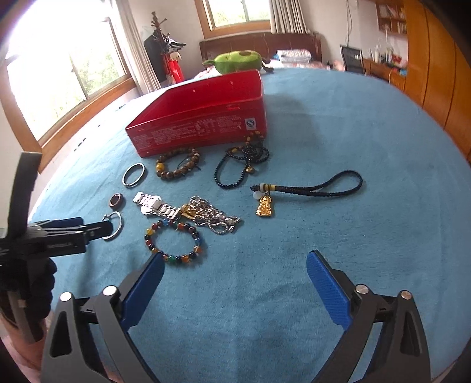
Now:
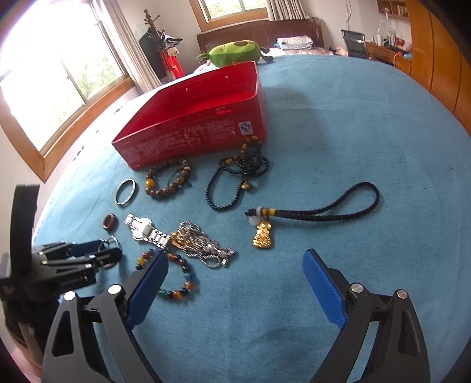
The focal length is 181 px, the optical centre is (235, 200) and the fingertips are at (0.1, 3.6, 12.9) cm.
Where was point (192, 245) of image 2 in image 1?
[201, 214]
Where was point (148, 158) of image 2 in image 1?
[158, 146]
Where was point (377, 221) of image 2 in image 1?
[361, 200]
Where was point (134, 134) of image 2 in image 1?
[150, 121]
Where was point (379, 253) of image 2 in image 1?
[364, 224]
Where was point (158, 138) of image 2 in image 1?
[171, 127]
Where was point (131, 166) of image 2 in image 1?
[140, 153]
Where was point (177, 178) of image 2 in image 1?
[188, 162]
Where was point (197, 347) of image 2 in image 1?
[203, 309]
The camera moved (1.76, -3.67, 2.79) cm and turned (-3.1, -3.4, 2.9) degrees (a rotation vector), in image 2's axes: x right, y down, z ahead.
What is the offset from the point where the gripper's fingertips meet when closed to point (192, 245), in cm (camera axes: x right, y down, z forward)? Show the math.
In image 1: (201, 214)
Lens distortion: small
Without the rotation = (201, 214) rotated by (3.1, 3.4, -2.9) degrees = (213, 206)
Parallax in y = 206 - 245 = -39 px
Pixels from centre = 206 - 200 = 6 px
Depth = (focal length * move down - pixels from centre * move ahead) / parallax = (181 * (-3.67) - 6 * 2.79) / (-39) = (-664.27 - 16.74) / (-39) = -681.01 / (-39) = 17.5 cm
Right of the camera ~ -4.3 cm
Down from the camera ~ 4.4 cm
From the fingertips = (right, down, depth) - fingertips = (-4.3, 4.4, 17.5) - (0.1, 3.6, 12.9) = (-4.4, 0.8, 4.6) cm
Is that point where the fingertips would close? no
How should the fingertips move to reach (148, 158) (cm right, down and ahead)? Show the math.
In image 1: (158, 146)
Lens distortion: too large to triangulate
Estimated depth ~ 26.1 cm
Right of the camera ~ -13.9 cm
Down from the camera ~ -6.7 cm
From the fingertips = (right, down, depth) - fingertips = (-13.9, -6.7, 26.1) - (0.1, 3.6, 12.9) = (-14.0, -10.3, 13.2) cm
Is that point where the fingertips would close? no
